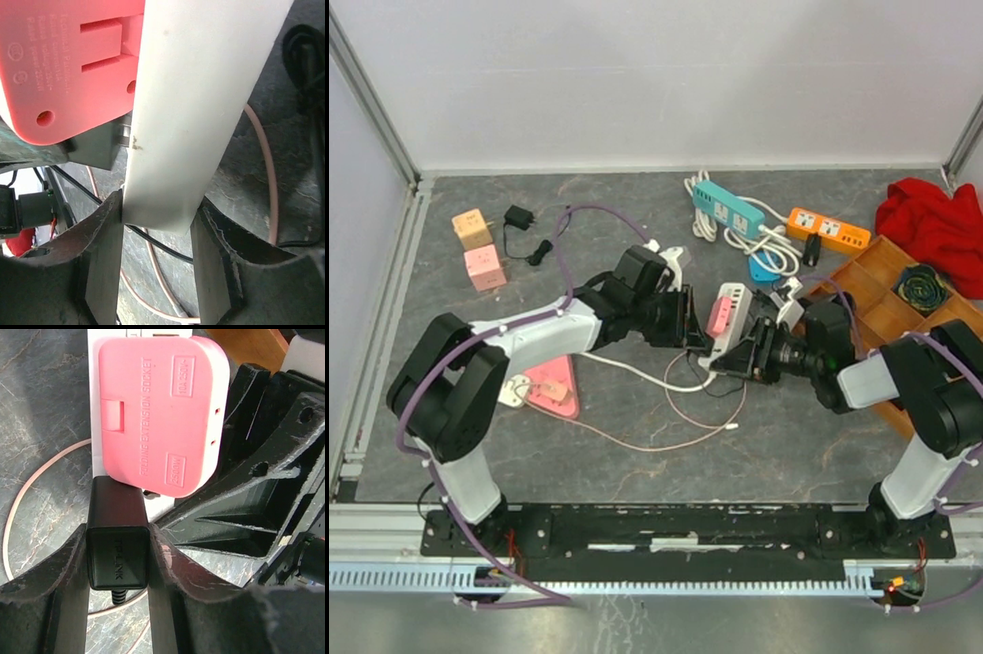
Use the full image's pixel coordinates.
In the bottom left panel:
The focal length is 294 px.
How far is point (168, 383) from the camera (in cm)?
11.1
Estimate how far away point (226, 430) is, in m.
0.190
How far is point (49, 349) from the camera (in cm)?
17.3
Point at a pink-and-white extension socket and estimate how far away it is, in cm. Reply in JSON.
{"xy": [159, 410], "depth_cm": 11.8}
